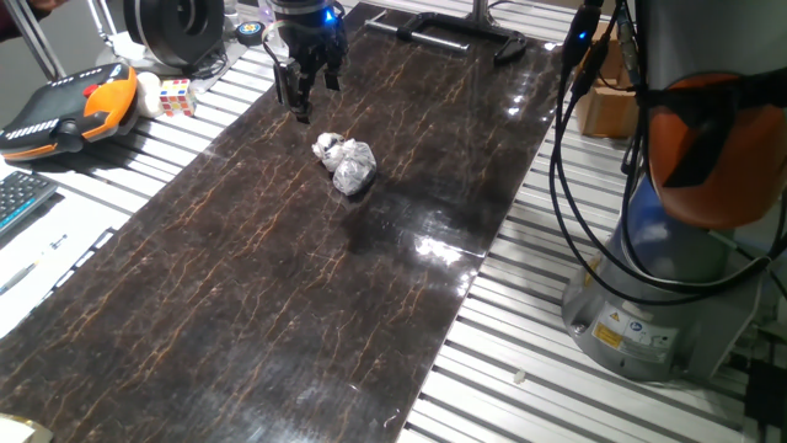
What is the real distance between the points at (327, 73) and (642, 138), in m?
0.481
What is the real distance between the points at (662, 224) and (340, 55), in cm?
50.7
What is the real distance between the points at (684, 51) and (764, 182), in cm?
12.6
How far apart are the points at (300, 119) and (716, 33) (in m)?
0.518
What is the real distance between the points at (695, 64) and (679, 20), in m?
0.038
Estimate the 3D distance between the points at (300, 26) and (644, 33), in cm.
40.2
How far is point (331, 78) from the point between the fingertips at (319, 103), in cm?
4.7
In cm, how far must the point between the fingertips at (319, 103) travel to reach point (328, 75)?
4.8
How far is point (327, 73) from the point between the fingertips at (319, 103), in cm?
5.0
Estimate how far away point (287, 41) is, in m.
0.724
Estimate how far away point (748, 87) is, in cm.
44.2
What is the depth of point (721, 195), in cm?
47.6
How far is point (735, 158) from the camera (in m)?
0.460
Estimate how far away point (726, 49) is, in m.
0.439
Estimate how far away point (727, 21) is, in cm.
43.1
